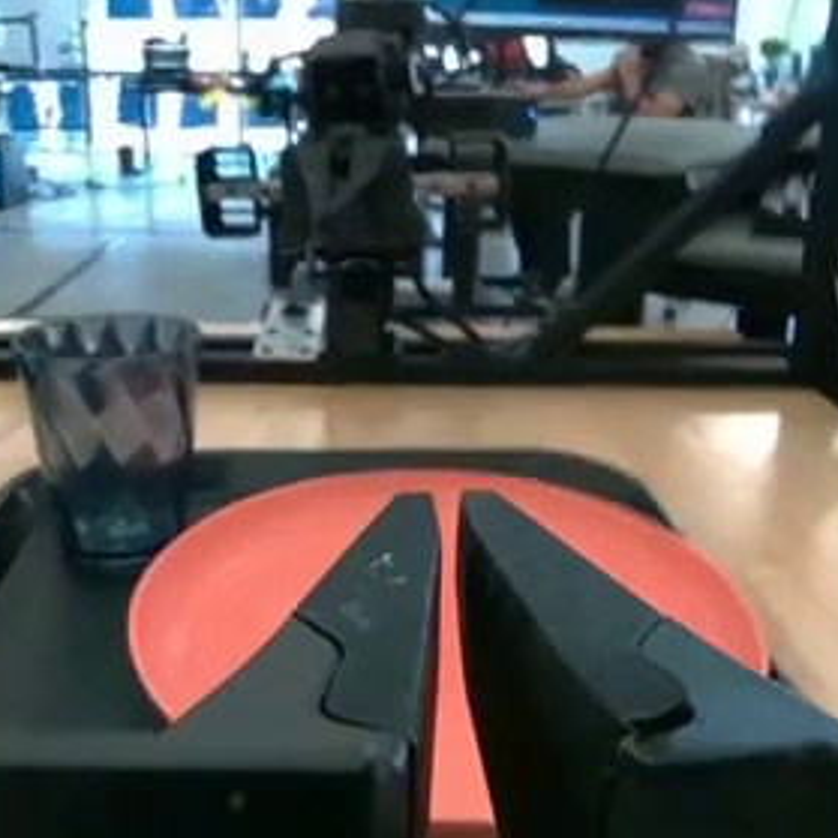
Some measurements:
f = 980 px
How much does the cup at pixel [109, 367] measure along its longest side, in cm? 13.3 cm, roughly.
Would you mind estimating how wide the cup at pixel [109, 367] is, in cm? Just about 7.7 cm.
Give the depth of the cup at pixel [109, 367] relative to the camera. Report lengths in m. The cup at pixel [109, 367] sits about 0.458 m away.
